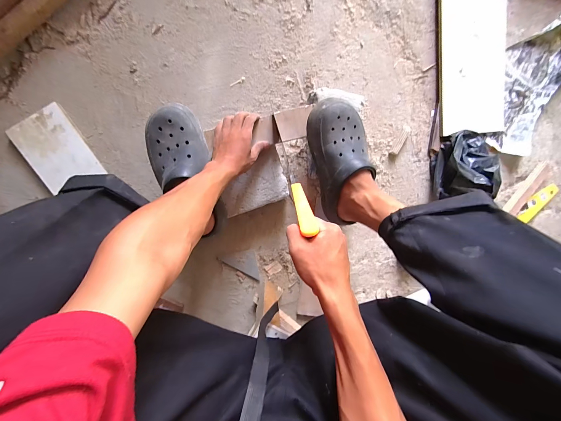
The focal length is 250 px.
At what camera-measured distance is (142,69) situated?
1.932ft

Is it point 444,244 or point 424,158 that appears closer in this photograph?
point 444,244

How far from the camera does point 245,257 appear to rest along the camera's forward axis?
25.90 inches

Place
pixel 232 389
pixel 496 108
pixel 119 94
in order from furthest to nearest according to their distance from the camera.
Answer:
1. pixel 496 108
2. pixel 119 94
3. pixel 232 389

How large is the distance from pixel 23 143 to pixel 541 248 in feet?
3.17

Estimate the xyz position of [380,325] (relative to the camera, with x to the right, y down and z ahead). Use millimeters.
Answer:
(149, 172, 368)

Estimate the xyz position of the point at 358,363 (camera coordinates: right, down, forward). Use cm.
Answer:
(8.3, 16.3, 26.3)

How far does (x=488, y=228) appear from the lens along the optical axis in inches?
12.83

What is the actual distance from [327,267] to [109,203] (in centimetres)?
28.2

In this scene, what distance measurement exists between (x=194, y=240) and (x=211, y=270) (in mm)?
377

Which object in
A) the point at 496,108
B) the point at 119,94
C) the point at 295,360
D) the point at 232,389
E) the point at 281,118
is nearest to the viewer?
the point at 232,389

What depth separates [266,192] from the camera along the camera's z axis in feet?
1.87

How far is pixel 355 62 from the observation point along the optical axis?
61.4 cm

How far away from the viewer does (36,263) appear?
0.718 feet

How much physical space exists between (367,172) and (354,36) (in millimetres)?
375

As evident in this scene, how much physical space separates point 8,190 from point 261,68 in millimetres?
696

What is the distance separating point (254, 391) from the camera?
1.024 feet

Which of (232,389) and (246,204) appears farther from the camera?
(246,204)

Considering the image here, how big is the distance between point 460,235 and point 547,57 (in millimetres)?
680

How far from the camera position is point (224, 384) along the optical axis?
317 mm

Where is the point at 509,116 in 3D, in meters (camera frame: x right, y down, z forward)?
(0.606, -0.249, 0.652)

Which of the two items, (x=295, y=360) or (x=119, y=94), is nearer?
(x=295, y=360)

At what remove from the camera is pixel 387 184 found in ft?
2.18
